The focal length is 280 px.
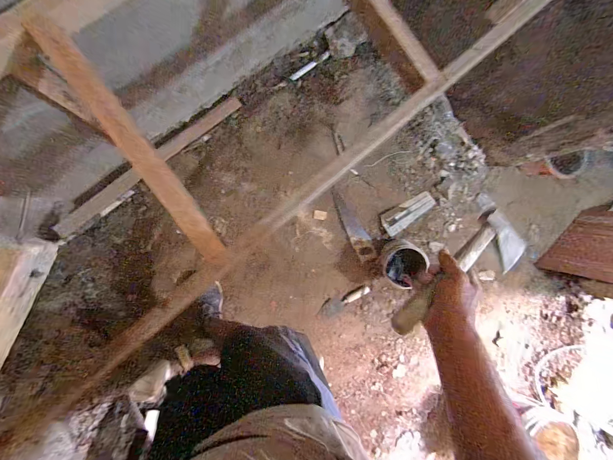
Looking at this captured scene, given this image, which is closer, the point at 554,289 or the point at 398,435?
the point at 398,435

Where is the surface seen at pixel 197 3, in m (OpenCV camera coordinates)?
(-0.301, -0.622, 0.757)

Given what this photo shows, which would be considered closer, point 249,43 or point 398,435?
point 249,43

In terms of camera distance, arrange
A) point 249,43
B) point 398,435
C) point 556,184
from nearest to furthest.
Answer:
point 249,43 < point 398,435 < point 556,184

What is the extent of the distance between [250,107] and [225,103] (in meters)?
0.12

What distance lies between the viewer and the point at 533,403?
1.33 meters

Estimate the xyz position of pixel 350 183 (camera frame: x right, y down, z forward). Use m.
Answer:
(0.206, -0.218, 1.285)

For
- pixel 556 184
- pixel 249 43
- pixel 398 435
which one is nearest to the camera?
pixel 249 43

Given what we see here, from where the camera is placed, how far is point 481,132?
130.0 centimetres

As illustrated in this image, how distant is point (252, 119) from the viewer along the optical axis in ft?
4.28

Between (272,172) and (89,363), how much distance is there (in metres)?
1.08

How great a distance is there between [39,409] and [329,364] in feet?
3.60

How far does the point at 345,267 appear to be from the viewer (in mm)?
1284

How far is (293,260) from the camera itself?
126.2cm

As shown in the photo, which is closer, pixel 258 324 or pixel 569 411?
pixel 258 324

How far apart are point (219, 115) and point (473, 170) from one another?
1.27 metres

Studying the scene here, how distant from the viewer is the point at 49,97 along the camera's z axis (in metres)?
0.64

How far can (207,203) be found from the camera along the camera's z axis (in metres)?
1.20

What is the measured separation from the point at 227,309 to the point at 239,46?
1.06m

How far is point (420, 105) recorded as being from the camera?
4.152 ft

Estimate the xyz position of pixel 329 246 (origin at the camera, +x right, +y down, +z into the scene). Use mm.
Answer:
(108, 74, 1273)

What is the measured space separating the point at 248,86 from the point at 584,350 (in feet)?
7.05

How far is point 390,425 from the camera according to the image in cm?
128.2
